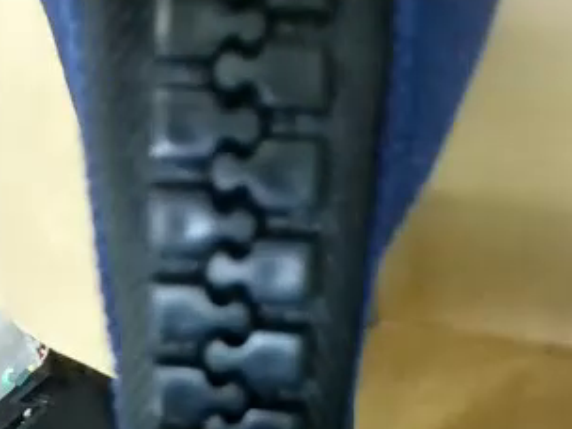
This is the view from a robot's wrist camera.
Relative to the camera, the navy pencil case near (243,254) sits at a depth of 0.057 metres.
The navy pencil case near (243,254) and the point at (510,394) sit about 0.214 metres from each other.
The point at (499,190) has a depth from the camera of 0.255 metres.
Between the point at (460,53) and the point at (63,281), the distance is 0.251 metres.
